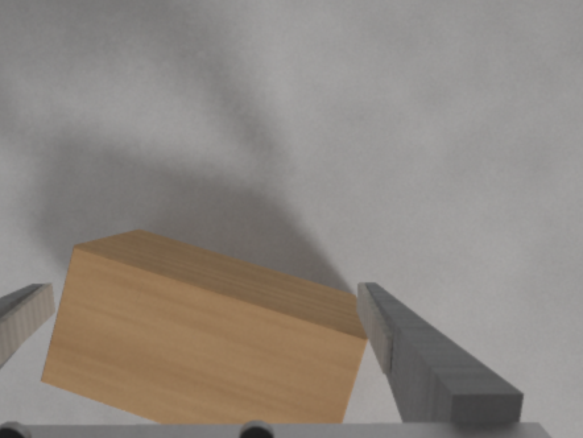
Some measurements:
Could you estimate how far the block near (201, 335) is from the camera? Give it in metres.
0.128 m

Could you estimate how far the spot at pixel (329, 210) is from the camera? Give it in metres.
0.172 m

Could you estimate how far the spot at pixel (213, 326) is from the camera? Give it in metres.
0.128 m

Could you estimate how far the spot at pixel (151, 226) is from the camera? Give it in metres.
0.178 m

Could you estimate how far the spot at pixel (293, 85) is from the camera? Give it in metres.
0.169 m

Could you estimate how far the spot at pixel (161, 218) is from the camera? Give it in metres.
0.177 m

